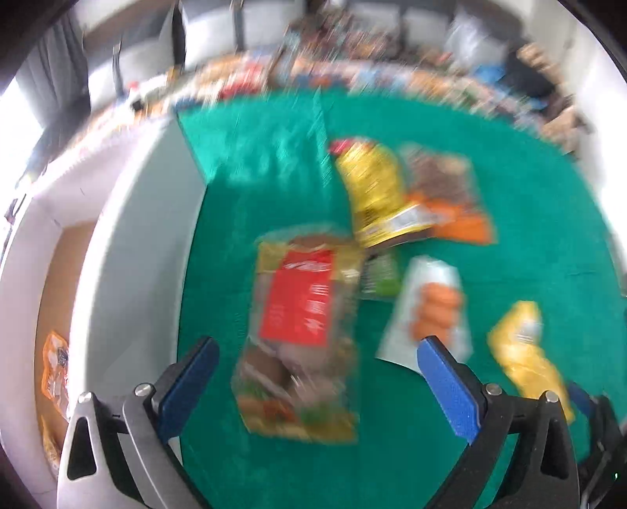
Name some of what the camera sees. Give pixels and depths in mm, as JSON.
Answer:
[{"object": "red-labelled bag", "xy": [301, 329], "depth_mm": 122}, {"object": "pale box wall", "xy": [133, 250], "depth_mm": 121}]

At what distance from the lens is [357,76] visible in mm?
504

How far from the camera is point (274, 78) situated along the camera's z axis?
1.631 feet

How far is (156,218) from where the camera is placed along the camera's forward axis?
0.15m

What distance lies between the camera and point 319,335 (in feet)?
0.40

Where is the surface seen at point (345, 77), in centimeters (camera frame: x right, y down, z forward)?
(7.9, -52.6, 50.4)

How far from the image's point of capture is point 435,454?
12.9 centimetres

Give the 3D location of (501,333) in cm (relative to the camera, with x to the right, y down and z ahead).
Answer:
(15.4, 5.4, 15.3)

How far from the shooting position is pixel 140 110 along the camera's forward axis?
49.7 cm

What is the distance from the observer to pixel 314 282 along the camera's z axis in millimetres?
138

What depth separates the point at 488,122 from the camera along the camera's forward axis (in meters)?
0.31

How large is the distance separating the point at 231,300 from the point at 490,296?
0.23m

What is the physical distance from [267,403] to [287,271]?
0.08 metres

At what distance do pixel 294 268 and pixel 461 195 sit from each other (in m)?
0.19

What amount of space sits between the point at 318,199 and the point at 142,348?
19.4 cm

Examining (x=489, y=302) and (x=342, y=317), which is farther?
(x=489, y=302)

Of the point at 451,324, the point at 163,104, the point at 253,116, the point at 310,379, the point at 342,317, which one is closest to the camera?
the point at 310,379
